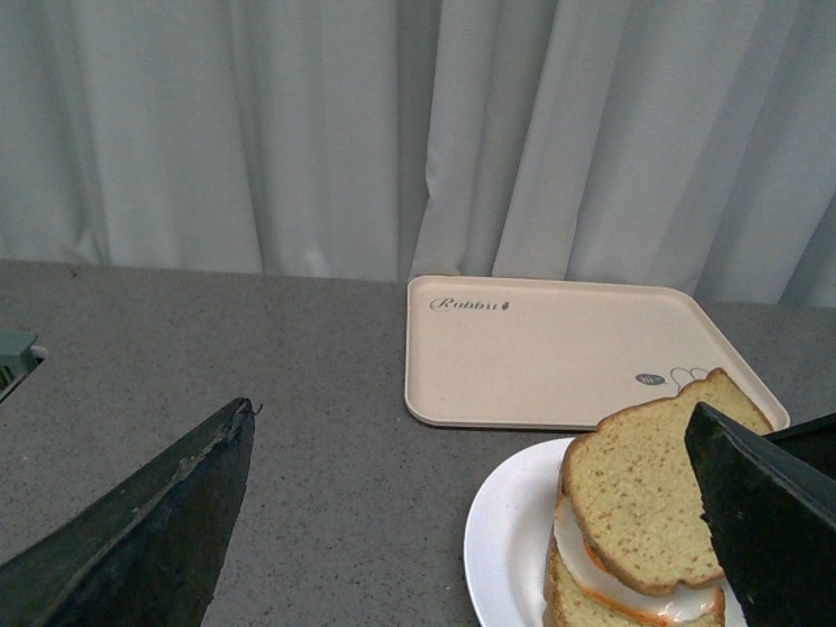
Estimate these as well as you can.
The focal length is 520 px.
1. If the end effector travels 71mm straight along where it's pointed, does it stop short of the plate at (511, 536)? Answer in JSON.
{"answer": true}
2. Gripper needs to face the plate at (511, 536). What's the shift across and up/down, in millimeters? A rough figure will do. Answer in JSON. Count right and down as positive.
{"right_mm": 58, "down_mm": 247}
